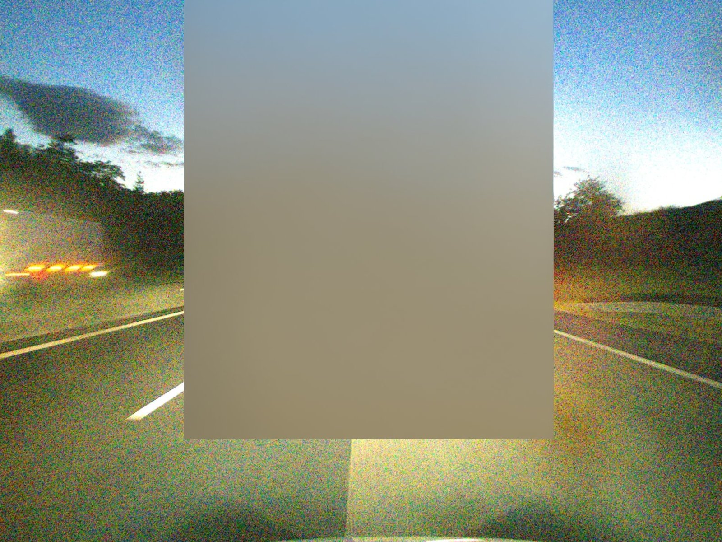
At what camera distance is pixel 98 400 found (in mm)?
8381

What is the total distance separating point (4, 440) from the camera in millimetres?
6495

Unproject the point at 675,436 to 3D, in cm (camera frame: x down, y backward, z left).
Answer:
(149, -681, -297)

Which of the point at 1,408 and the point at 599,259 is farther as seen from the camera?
the point at 599,259

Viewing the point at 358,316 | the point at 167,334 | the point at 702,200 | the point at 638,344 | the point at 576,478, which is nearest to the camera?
the point at 576,478

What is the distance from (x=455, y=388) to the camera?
31.3 ft

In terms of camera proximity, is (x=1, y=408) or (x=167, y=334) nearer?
(x=1, y=408)

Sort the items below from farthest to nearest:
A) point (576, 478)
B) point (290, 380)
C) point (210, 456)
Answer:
point (290, 380), point (210, 456), point (576, 478)

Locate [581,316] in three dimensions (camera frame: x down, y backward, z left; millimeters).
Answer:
(1497, -24734, -7557)

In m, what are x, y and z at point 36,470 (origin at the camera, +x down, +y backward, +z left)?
(1.43, -5.57, 2.45)

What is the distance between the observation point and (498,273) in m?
16.2

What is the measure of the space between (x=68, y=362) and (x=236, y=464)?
6.94 meters

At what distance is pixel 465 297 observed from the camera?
16595 mm

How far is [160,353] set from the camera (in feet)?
42.9

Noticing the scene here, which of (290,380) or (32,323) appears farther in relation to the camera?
(32,323)

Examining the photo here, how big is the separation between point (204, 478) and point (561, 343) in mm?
11550

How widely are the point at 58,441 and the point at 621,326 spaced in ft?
58.1

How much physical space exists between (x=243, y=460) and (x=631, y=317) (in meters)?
19.8

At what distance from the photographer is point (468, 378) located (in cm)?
1041

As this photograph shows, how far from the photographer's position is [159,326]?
61.1 ft

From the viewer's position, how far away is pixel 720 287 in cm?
2613

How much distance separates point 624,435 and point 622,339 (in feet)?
34.2

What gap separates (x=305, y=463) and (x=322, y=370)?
5230 millimetres
